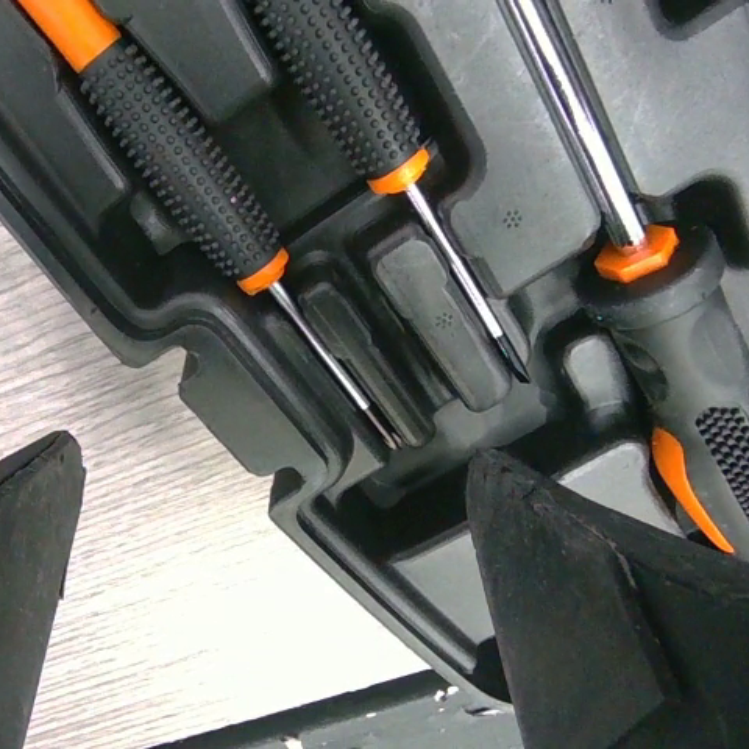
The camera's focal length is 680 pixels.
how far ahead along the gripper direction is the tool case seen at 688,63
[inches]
That'd be 0.9 inches.
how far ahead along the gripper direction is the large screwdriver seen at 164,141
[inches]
That'd be 0.6 inches.
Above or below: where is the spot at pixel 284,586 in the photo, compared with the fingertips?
The spot at pixel 284,586 appears below the fingertips in the photo.
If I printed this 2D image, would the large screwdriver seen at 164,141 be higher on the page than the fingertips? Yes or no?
Yes.
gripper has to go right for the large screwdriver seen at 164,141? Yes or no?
no
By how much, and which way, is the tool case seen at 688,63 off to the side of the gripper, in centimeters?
6.7 centimeters right, more or less.
